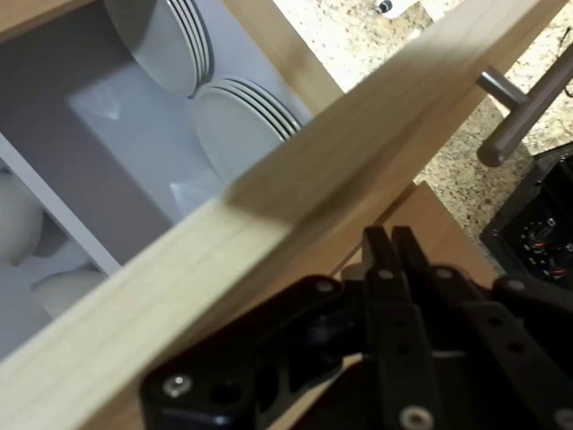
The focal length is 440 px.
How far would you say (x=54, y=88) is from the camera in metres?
0.720

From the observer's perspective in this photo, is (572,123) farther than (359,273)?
Yes

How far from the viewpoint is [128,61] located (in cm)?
76.4

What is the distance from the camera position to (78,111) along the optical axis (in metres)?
0.726

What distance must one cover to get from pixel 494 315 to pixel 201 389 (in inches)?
2.60

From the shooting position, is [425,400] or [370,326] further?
[370,326]

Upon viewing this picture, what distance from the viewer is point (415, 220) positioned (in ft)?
1.839

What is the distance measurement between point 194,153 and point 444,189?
1.872 ft

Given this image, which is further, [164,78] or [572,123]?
[572,123]

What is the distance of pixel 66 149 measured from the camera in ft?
2.334

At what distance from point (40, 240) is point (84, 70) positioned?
28.7 cm

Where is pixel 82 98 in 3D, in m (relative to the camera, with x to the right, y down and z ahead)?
(-0.330, -0.189, 0.731)

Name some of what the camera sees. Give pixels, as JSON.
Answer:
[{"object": "handle", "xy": [560, 78]}]

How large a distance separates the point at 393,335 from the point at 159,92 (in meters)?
0.759

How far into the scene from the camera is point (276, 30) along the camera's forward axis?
0.576 m

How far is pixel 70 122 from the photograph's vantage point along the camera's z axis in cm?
71.9

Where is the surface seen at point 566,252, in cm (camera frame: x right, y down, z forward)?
(64.2, 8.6, 96.8)

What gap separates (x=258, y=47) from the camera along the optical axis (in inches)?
22.17
